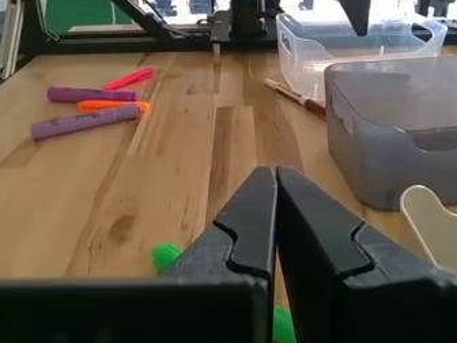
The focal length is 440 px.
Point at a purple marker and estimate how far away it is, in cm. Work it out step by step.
Position in the image: (75, 123)
Endpoints: (32, 133), (139, 108)
Size in pixels = √((139 - 32)² + (133 - 108)²) = 110 px
Physical size ≈ 11.9 cm
Distance from the camera = focal length · physical size / size in pixels = 440 · 11.9 / 110 = 47.6 cm
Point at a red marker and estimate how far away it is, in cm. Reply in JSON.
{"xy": [139, 75], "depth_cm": 62.9}
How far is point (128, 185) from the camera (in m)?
0.400
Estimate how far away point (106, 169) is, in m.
0.424
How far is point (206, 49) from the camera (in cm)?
75.2
